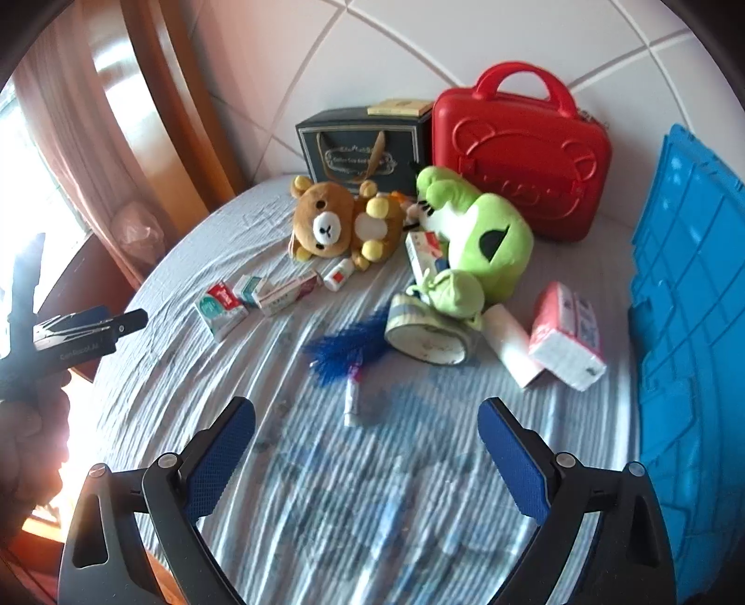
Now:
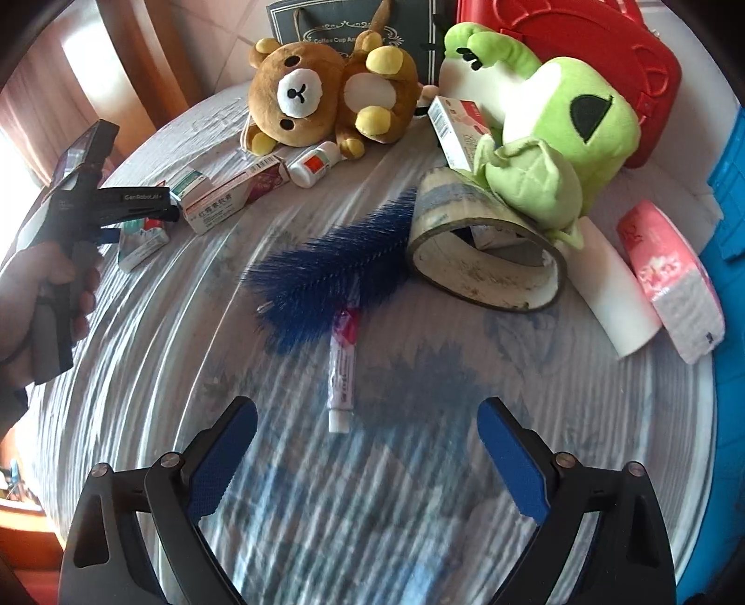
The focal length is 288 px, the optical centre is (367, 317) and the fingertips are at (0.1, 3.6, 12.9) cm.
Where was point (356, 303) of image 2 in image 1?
[361, 362]
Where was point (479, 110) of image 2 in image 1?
[437, 237]
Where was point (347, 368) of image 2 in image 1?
[355, 394]
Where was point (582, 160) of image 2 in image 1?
[489, 272]
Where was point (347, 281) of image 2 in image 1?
[356, 351]
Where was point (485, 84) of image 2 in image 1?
[441, 216]
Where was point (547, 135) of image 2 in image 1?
[466, 260]
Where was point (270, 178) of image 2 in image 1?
[311, 284]
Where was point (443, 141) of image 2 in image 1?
[412, 263]
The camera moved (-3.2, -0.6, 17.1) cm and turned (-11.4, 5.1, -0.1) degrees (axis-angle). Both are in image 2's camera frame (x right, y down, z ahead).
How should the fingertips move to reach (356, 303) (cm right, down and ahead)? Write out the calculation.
Match in image 1: (361, 362)
Lens distortion: small
Without the rotation = (361, 362) rotated by (11.4, -5.1, 0.1) degrees = (335, 304)
Disparity in x = 335 − 356 = -21 px
Pixels from centre = 335 − 367 = -32 px
Depth = (focal length × move right − pixels from centre × move ahead) / disparity = (288 × (-3.2) − (-32) × 17.1) / (-21) = (-921.6 − (-547.2)) / (-21) = -374.4 / (-21) = 17.8 cm
Right of the camera = (x − centre x) × depth / focal length = (356 − 367) × 17.8 / 288 = -0.7 cm
Down from the camera = (y − centre y) × depth / focal length = (303 − 317) × 17.8 / 288 = -0.9 cm
From the fingertips = (right, down, depth) − fingertips = (-0.7, -0.9, 17.8) − (0.1, 3.6, 12.9) = (-0.8, -4.5, 4.9) cm
Is that point where the fingertips would close? no
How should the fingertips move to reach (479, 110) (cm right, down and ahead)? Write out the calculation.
Match in image 1: (437, 237)
Lens distortion: too large to triangulate
Estimated depth ≈ 18.9 cm
Right of the camera ≈ 9.9 cm
Down from the camera ≈ -18.2 cm
From the fingertips = (right, down, depth) − fingertips = (9.9, -18.2, 18.9) − (0.1, 3.6, 12.9) = (9.8, -21.8, 6.0) cm
Is that point where the fingertips would close? no
